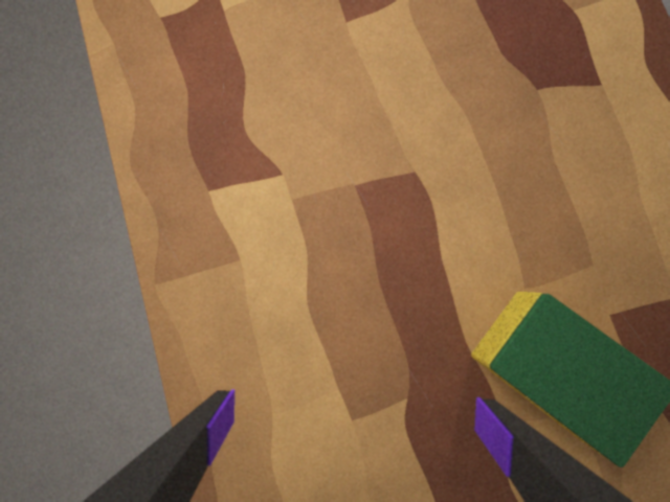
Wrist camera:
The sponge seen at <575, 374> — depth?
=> 206 millimeters
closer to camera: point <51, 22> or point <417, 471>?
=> point <417, 471>
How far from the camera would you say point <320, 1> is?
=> 287 millimeters
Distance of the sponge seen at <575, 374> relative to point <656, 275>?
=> 122 millimeters
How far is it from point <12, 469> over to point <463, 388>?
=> 1583 millimeters
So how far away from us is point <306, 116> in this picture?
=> 276 millimeters
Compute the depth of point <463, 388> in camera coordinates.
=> 246 millimeters
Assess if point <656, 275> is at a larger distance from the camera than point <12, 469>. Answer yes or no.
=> no
